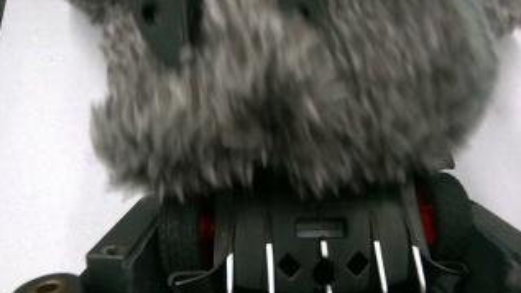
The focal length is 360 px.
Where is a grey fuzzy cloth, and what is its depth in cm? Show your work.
Pixel: (339, 102)
Opposite edges: (109, 92), (490, 92)
Size in pixels = 490 − 109 = 381 px
True size ≈ 6.5 cm
Distance from the camera = focal length × true size ÷ size in pixels = 360 × 6.5 ÷ 381 = 6.1 cm
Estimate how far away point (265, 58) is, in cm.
5.3
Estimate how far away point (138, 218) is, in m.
0.074
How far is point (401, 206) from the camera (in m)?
0.068
